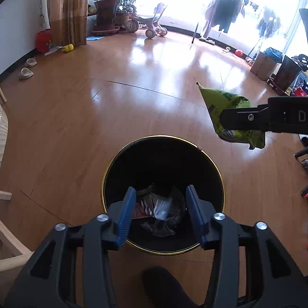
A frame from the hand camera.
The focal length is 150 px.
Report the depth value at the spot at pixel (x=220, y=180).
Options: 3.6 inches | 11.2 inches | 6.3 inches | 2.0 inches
11.2 inches

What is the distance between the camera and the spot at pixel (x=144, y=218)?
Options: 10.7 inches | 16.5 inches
16.5 inches

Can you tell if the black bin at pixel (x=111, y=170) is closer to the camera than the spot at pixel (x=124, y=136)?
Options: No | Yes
Yes

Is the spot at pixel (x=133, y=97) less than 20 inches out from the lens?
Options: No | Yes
No

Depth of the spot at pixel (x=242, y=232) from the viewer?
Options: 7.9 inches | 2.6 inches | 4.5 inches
2.6 inches

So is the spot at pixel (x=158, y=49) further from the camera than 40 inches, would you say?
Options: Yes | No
Yes

